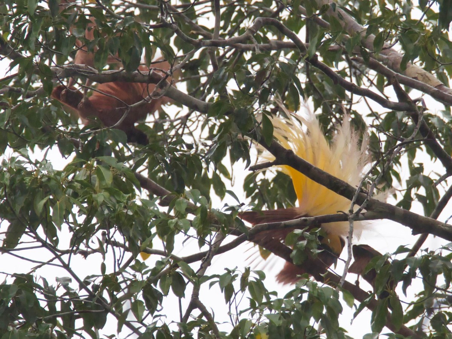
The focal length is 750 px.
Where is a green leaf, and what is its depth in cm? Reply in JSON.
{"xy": [379, 316], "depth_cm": 182.2}
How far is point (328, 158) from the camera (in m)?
2.477
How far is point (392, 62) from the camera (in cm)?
270.4
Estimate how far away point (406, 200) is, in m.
2.616
